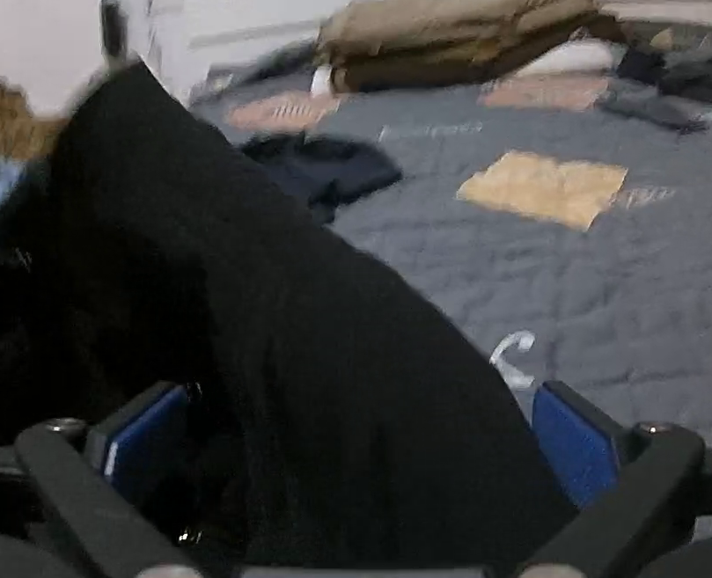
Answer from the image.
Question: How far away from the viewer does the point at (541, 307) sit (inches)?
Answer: The point at (541, 307) sits about 21.2 in away.

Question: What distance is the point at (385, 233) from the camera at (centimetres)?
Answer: It's roughly 72.2 cm from the lens.

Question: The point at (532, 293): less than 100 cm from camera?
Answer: yes

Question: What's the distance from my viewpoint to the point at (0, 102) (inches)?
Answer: Roughly 41.7 in from the viewpoint.

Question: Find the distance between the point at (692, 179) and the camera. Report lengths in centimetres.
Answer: That's 72.5 cm.

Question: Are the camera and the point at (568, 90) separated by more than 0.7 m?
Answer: yes

